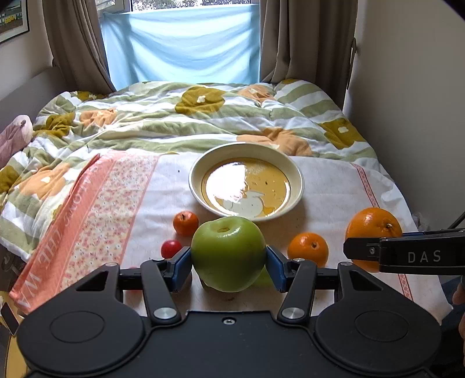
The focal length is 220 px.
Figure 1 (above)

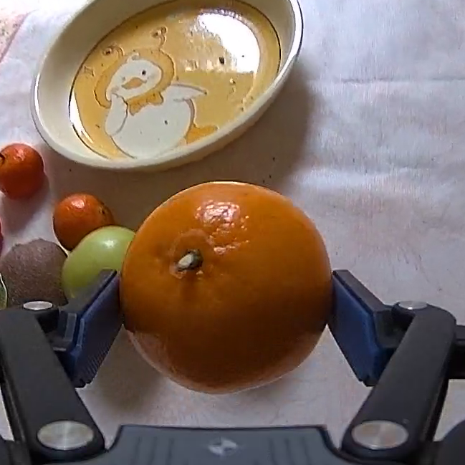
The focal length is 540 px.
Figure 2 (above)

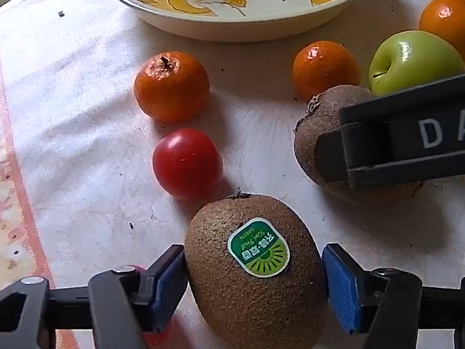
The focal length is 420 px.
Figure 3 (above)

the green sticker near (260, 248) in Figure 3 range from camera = 13.1 centimetres.
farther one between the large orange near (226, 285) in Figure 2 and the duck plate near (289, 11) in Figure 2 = The duck plate.
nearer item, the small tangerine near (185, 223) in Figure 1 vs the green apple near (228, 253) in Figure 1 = The green apple.
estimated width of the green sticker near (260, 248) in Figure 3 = 2.0 centimetres.
